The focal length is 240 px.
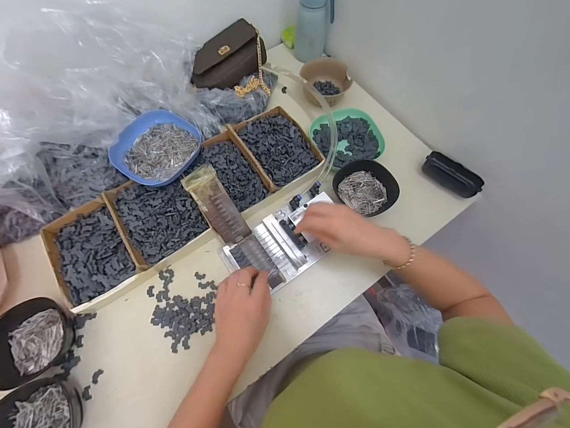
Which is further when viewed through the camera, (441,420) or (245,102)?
(245,102)

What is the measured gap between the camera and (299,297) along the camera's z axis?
16.35 inches

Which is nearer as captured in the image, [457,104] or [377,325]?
[457,104]

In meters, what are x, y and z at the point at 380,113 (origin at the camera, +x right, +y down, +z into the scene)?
(0.212, -0.224, 0.540)

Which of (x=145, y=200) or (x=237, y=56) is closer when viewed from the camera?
(x=145, y=200)

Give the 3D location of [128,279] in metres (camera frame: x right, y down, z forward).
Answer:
(-0.247, 0.104, 0.384)

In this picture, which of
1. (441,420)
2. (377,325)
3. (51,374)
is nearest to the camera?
(441,420)

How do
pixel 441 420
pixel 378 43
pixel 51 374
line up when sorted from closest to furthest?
1. pixel 441 420
2. pixel 51 374
3. pixel 378 43

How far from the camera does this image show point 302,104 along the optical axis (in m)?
0.565

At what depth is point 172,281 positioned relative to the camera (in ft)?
1.382

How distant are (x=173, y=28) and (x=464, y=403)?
0.736 metres

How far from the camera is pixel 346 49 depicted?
57.8 centimetres

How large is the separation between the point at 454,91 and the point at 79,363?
2.340ft

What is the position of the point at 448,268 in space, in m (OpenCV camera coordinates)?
(0.238, 0.079, 0.354)

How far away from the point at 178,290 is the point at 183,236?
92 mm

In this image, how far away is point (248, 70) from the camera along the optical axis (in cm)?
52.9

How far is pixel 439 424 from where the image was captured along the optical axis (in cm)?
22.0

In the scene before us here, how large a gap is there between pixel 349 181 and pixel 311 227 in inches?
6.61

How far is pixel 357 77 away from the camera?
1.922 ft

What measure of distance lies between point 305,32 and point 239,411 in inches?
32.93

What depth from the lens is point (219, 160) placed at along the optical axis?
1.518 ft

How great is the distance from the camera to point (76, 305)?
0.368 meters

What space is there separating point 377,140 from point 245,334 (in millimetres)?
436
